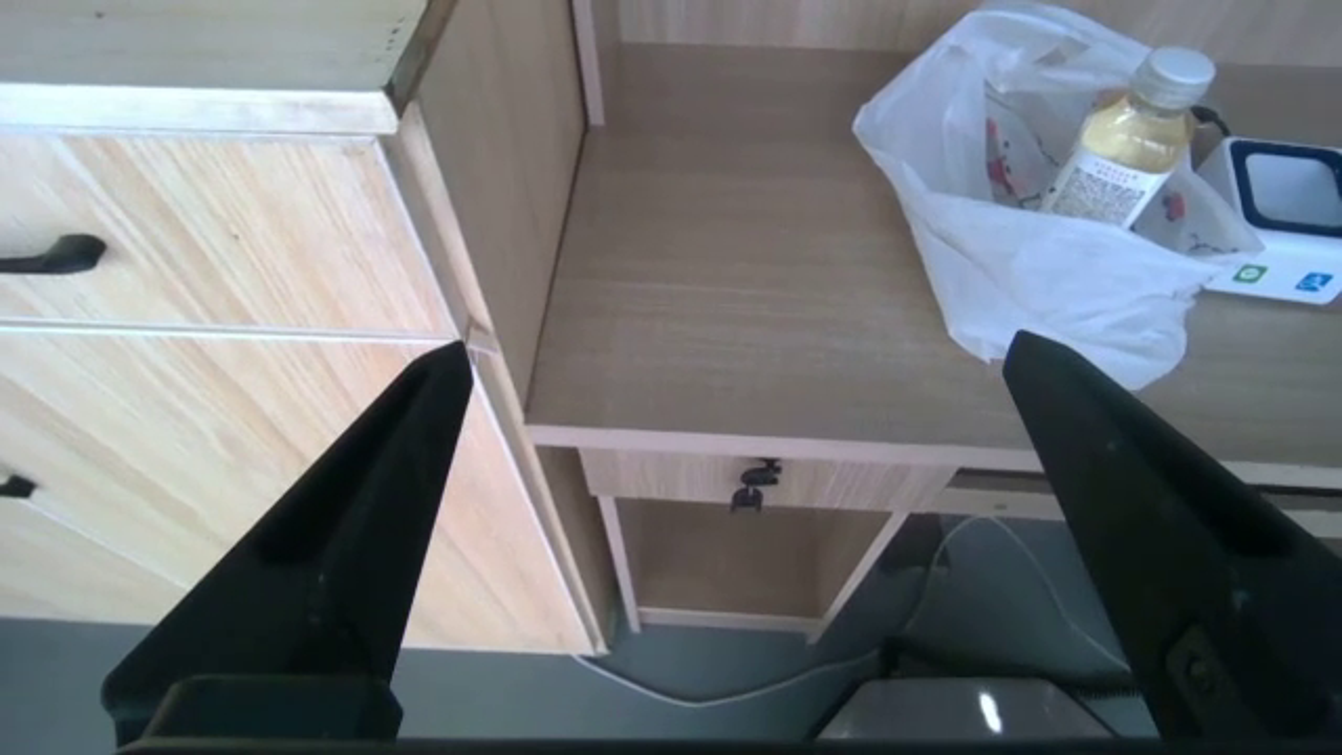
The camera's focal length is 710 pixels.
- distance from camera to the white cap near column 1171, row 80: 0.40m.
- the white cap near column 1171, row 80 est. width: 0.04m.
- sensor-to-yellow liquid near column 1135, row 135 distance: 0.42m.
